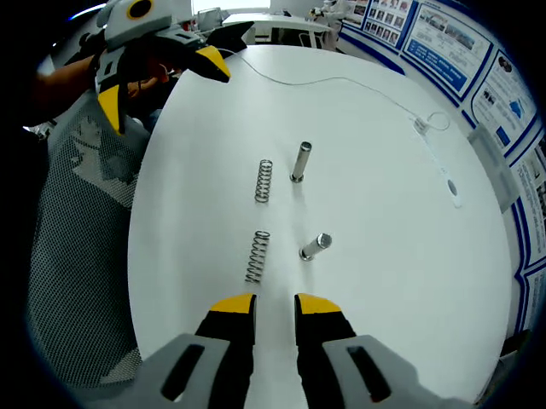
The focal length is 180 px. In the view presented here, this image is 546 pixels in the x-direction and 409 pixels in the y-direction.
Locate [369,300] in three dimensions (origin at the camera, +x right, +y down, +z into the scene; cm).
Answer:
(10.5, 10.0, 16.4)

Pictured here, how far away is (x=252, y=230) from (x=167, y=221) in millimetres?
102

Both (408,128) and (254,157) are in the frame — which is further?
(408,128)

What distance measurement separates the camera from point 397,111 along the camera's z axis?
33.9cm

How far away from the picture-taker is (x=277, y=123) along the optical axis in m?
0.258

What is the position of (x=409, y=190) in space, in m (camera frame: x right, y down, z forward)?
(0.213, -0.033, 0.231)

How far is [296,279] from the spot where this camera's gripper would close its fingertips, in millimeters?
49

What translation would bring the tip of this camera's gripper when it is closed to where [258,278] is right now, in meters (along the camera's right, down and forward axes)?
(-0.022, 0.004, 0.043)

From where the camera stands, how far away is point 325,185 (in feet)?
0.717

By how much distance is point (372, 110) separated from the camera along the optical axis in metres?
0.314

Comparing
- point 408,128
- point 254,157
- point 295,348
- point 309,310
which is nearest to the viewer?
point 309,310

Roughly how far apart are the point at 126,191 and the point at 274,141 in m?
0.957

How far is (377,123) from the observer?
0.958 ft

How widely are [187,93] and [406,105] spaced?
601 mm

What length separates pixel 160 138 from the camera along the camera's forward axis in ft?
0.774

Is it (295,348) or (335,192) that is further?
(335,192)

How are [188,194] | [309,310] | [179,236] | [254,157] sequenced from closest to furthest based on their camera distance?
[309,310]
[179,236]
[188,194]
[254,157]

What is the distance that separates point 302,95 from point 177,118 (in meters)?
0.242

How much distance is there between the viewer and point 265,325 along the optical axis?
0.494 ft

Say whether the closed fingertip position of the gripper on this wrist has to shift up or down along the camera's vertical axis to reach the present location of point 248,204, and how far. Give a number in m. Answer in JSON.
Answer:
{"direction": "up", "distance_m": 0.070}

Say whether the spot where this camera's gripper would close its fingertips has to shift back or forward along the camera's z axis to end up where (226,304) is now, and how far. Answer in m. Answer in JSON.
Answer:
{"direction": "back", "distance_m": 0.036}

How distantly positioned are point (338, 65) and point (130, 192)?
1.112m

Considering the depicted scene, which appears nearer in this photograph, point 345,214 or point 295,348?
point 295,348

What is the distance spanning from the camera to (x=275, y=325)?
15.1cm

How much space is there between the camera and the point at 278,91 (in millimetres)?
303

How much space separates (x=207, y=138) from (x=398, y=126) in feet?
1.288

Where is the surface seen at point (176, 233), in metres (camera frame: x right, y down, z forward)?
(-0.112, 0.026, 0.179)
